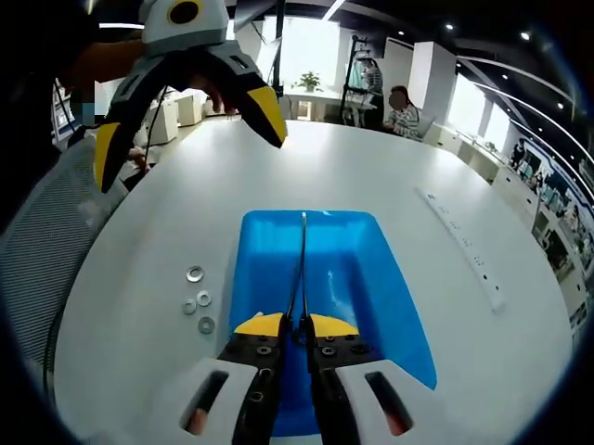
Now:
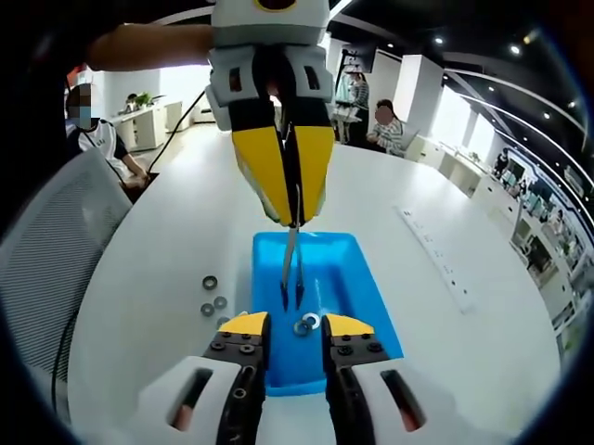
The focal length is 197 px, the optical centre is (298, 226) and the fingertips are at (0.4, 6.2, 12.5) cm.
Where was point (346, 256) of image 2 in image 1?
[364, 241]
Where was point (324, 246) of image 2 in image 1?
[337, 228]
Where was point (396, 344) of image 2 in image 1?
[425, 346]
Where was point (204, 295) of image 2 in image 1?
[189, 288]
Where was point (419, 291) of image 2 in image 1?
[449, 286]
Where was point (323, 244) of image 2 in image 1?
[336, 226]
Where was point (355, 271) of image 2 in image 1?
[375, 259]
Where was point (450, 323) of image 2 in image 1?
[481, 323]
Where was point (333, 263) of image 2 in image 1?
[348, 250]
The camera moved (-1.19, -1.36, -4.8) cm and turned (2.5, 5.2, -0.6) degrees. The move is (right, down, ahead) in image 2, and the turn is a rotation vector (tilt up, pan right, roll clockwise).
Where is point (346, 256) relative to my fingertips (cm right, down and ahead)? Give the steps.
Same point in image 1: (364, 241)
Lens distortion: small
Corrected for the turn = (364, 241) rotated by (-2.5, -5.2, 0.6) degrees = (345, 250)
Disparity in y = 250 - 256 = -6 px, too small to triangulate
Estimated depth ≈ 23.9 cm
Right of the camera ≈ 6.1 cm
Down from the camera ≈ 3.7 cm
From the fingertips = (right, down, depth) - fingertips = (6.1, 3.7, 23.9) - (0.4, 6.2, 12.5) = (5.7, -2.5, 11.4) cm
If I closed now, would that point be between the fingertips? no
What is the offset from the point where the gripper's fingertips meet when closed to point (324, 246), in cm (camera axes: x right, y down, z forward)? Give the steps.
Same point in image 1: (337, 228)
Lens distortion: small
Corrected for the turn = (337, 228) rotated by (-2.5, -5.2, 0.6) degrees = (319, 237)
Disparity in y = 237 - 246 = -9 px, too small to triangulate
Estimated depth ≈ 23.9 cm
Right of the camera = (x - centre x) · depth / focal length = (324 - 298) · 23.9 / 197 = 3.2 cm
Down from the camera = (y - centre y) · depth / focal length = (246 - 226) · 23.9 / 197 = 2.4 cm
From the fingertips = (right, down, depth) - fingertips = (3.2, 2.4, 23.9) - (0.4, 6.2, 12.5) = (2.8, -3.8, 11.4) cm
If I closed now, would that point be between the fingertips? no
